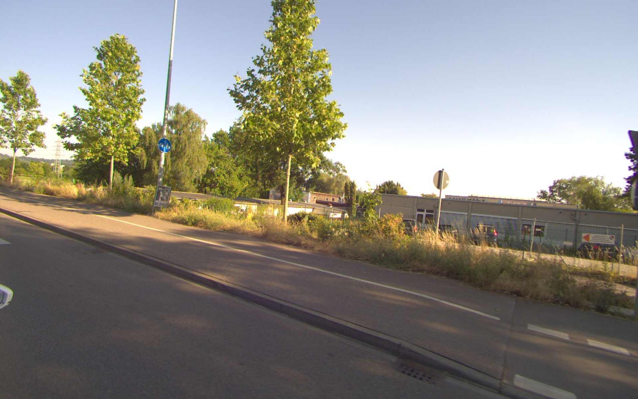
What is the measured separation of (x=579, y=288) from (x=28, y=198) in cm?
2206

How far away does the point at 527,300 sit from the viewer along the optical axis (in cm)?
629

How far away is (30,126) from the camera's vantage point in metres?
24.6

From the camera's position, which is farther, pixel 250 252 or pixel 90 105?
pixel 90 105

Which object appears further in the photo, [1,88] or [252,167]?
[252,167]

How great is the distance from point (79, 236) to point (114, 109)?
12.6 metres

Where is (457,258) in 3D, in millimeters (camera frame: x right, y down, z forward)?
(2975, 1049, 7134)

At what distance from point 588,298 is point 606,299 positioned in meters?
0.27

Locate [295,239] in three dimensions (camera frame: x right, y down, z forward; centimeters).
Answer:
(-74, 87, 961)

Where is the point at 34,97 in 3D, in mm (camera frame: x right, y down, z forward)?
(-21890, -8186, 25086)

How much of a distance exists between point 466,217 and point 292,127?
32159mm

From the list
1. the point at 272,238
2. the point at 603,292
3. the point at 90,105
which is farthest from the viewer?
the point at 90,105

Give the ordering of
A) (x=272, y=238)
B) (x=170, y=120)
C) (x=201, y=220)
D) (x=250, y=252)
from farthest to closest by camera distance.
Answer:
(x=170, y=120) > (x=201, y=220) > (x=272, y=238) > (x=250, y=252)

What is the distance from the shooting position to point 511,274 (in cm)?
662

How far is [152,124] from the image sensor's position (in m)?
54.4

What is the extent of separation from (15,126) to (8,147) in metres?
2.07

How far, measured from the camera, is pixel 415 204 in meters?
39.2

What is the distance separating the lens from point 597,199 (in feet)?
253

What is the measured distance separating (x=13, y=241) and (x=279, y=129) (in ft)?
23.3

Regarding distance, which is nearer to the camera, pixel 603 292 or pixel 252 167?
pixel 603 292

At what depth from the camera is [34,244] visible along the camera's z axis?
7134mm

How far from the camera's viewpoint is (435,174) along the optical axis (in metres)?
10.4

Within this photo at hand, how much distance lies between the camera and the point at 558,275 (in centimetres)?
752
